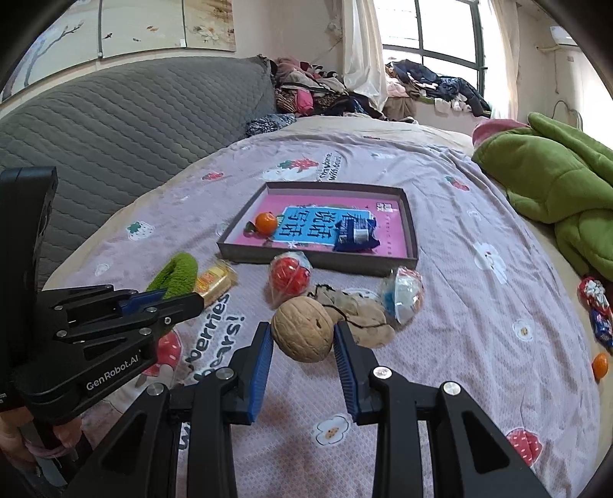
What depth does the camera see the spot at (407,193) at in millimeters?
approximately 481 millimeters
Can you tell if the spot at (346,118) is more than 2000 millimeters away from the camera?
no
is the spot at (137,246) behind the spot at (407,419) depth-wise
yes
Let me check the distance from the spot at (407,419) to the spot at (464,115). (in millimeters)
approximately 3089 millimeters
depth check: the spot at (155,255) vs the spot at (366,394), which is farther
the spot at (155,255)
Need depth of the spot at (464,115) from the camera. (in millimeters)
approximately 1800 millimeters
